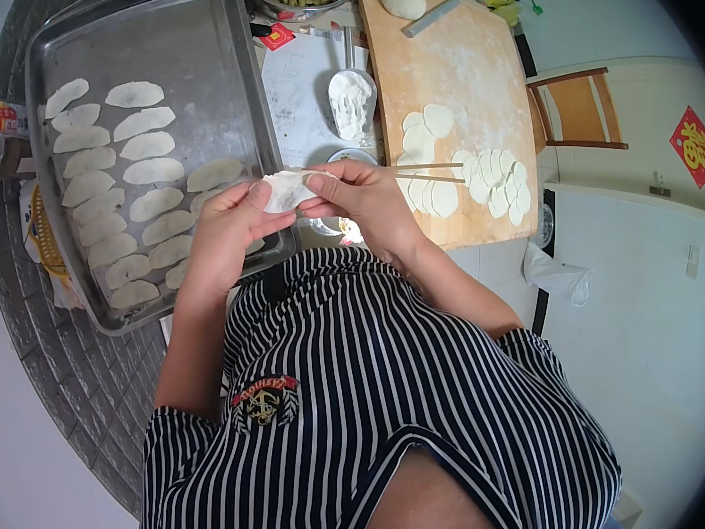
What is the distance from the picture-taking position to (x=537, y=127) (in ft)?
3.94

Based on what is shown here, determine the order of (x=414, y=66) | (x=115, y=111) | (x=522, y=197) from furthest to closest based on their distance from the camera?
(x=522, y=197) → (x=414, y=66) → (x=115, y=111)

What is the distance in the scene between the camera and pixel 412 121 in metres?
0.55

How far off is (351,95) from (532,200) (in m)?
0.62

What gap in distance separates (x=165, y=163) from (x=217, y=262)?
265mm

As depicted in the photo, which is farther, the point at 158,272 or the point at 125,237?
the point at 158,272

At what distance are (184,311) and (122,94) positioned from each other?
391mm

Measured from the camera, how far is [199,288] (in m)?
0.26

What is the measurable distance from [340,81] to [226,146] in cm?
26.0

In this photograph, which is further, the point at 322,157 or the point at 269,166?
the point at 322,157

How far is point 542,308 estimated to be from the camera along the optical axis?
7.338 ft

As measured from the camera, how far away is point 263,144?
0.46 m

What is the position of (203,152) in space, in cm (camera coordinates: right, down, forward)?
(-24.7, -19.5, 41.9)

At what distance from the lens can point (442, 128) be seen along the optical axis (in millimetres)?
577

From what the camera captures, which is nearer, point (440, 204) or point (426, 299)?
point (426, 299)

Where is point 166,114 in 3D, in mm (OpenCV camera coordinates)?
(-294, -254, 357)

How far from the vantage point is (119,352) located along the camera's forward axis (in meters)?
0.66

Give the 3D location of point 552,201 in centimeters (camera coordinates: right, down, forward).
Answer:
(165.9, -51.6, 192.0)

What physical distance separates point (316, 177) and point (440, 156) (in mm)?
418

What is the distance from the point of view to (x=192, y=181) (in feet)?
1.36

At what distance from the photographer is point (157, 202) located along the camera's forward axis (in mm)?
385

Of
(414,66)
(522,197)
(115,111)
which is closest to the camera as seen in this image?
(115,111)

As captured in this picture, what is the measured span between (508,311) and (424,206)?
1.072ft
